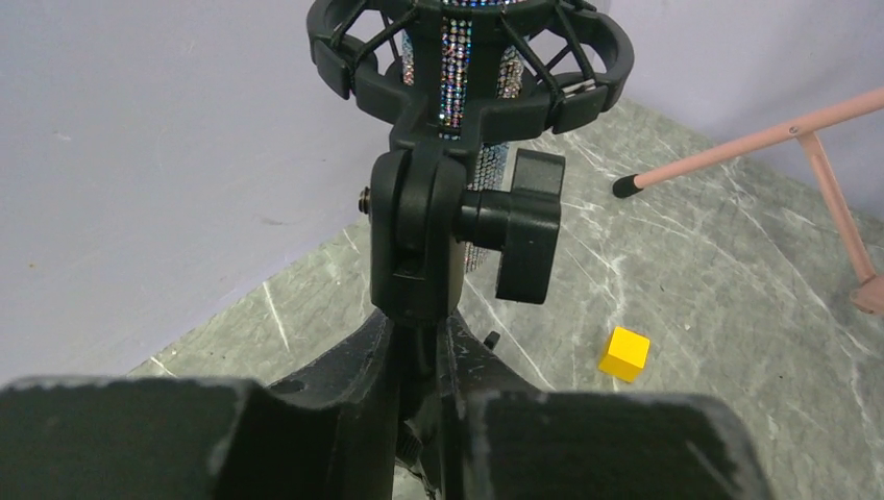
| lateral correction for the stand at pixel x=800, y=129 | Right. |
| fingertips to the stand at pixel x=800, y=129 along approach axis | 185 mm. |
